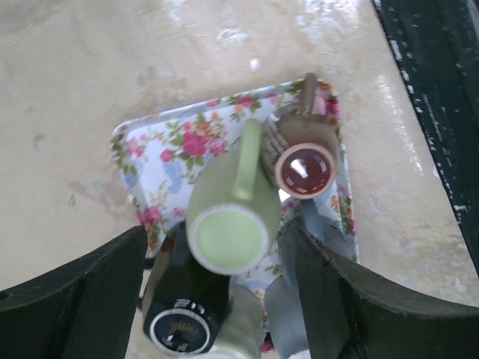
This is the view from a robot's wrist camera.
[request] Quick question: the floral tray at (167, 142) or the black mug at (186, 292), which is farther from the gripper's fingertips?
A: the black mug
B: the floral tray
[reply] B
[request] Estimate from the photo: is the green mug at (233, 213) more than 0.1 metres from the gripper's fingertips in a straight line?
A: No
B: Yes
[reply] A
